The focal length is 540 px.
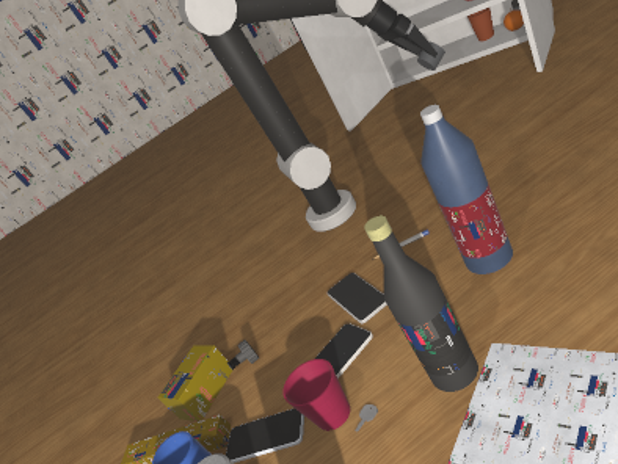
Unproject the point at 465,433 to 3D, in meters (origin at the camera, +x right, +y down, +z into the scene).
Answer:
(0.216, 0.279, 0.716)

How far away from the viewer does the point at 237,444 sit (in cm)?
90.2

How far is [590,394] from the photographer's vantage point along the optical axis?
67.1 centimetres

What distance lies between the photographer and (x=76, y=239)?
91.38 inches

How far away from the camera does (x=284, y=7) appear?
1156mm

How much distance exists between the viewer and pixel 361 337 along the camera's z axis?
959 mm

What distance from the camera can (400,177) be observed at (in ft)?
4.486

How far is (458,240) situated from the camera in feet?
3.036

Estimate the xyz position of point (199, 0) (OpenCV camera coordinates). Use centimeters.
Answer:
(-20.7, -44.0, 106.8)

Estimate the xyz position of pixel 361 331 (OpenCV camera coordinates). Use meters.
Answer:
(0.097, 0.184, 0.972)

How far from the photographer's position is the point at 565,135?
115.7cm

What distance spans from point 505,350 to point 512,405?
0.099 meters

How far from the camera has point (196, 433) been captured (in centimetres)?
93.2
